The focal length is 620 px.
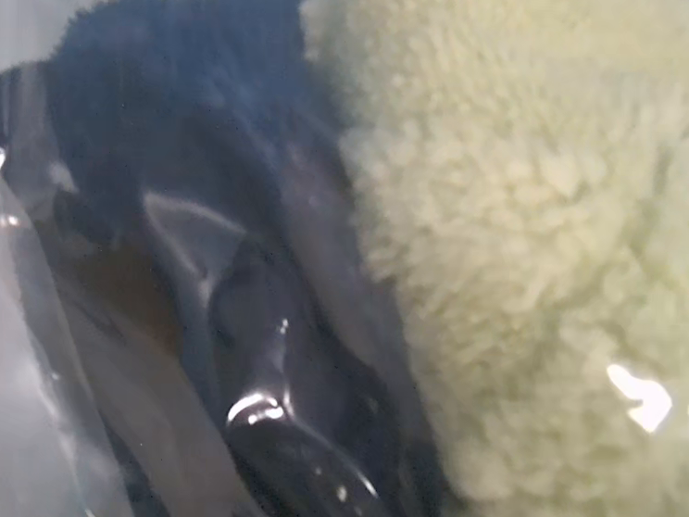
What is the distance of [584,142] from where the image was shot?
0.310 ft

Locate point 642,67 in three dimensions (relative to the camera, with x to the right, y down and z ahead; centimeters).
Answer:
(4.6, -2.7, 10.7)

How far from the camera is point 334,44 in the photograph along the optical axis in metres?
0.103

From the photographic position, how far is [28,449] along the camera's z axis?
17.1 centimetres

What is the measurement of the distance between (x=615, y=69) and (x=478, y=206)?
35 millimetres

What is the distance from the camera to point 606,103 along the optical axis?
9.9cm

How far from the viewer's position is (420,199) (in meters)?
0.088

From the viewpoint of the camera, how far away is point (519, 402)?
8.5cm

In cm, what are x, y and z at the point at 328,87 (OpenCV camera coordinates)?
(-0.3, -2.5, 10.3)

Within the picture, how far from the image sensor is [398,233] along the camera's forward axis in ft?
0.290

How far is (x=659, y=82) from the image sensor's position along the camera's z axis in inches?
4.18

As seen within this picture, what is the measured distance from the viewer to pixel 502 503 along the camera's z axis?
0.274 ft

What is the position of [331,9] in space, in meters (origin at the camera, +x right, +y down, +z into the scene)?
(-0.003, -0.036, 0.104)
